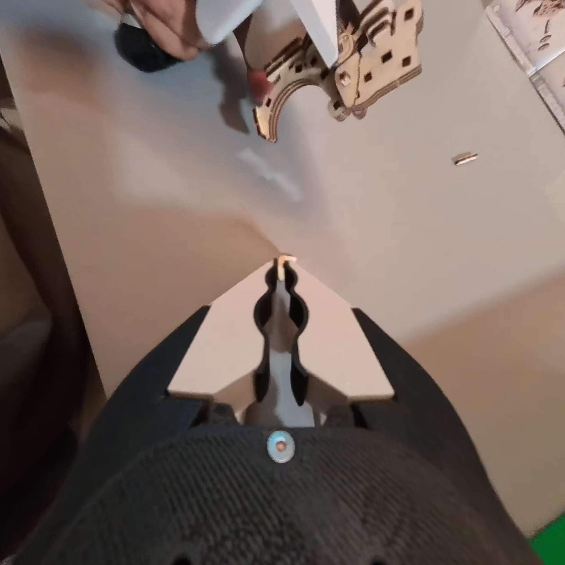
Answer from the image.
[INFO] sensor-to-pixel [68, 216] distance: 147 mm
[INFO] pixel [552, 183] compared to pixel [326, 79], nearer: pixel [326, 79]
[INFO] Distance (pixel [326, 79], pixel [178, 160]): 106 mm
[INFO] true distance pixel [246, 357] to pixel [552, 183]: 304 mm
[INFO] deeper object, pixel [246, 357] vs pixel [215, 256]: pixel [215, 256]
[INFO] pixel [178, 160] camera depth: 164 mm
